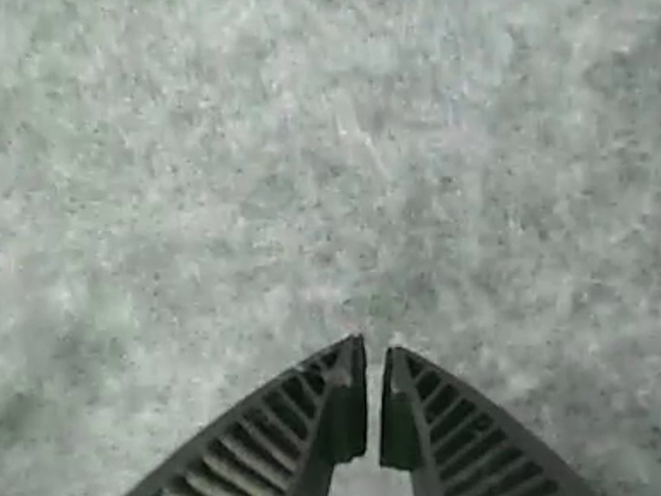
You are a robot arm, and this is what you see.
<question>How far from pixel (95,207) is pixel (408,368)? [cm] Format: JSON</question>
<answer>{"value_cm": 7.3}</answer>
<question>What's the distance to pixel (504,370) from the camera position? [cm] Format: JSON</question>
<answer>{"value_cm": 13.4}</answer>
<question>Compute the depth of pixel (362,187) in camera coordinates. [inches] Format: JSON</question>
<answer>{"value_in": 5.7}</answer>
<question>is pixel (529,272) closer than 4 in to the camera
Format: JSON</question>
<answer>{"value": false}</answer>
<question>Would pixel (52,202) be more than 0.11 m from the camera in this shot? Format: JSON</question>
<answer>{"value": true}</answer>
